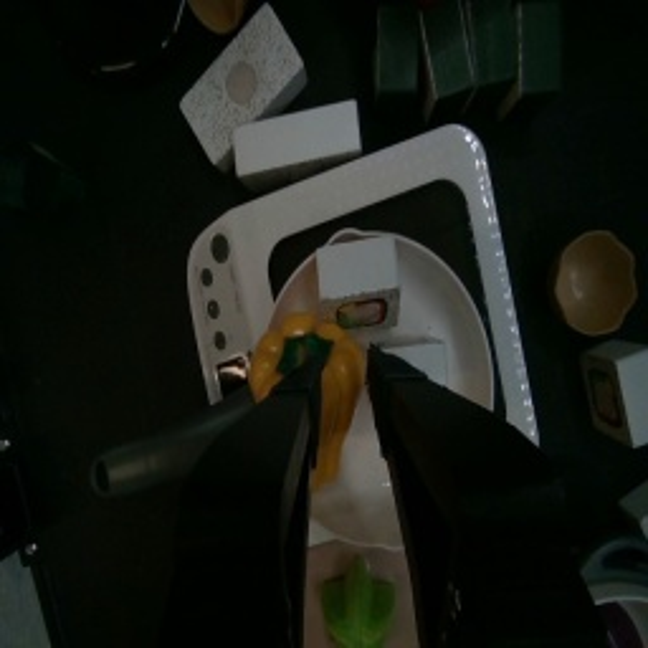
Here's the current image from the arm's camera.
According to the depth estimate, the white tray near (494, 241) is 22 cm from the camera.
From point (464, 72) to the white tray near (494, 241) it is 7 cm.
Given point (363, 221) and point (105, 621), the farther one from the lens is point (105, 621).
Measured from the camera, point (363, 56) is 26 cm away.
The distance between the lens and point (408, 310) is 22 cm.
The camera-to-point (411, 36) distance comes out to 23 cm.
